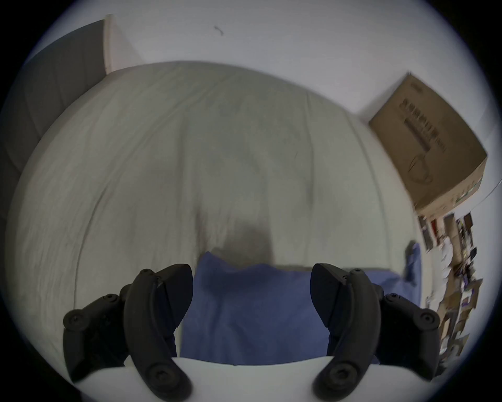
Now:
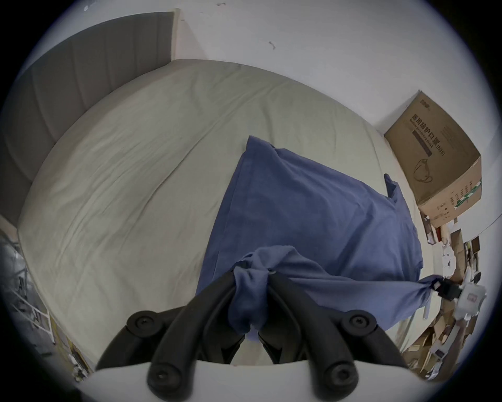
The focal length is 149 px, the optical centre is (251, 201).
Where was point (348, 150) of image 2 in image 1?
[335, 177]
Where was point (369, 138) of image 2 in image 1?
[357, 137]
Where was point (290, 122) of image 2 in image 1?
[226, 154]
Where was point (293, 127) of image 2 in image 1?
[232, 164]
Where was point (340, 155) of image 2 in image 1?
[324, 197]
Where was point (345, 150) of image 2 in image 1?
[330, 181]
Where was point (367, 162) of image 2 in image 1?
[362, 187]
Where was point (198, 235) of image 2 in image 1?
out of view
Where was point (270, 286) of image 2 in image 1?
on the gripper
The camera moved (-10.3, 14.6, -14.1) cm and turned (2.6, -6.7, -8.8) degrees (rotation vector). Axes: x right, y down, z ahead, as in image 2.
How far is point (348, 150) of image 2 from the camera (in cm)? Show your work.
Match in image 1: (335, 177)
Lens distortion: too large to triangulate
Depth by eye: about 37.0 cm
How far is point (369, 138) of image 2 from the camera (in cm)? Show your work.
Match in image 1: (357, 137)
Lens distortion: too large to triangulate
Depth by eye: about 51.0 cm
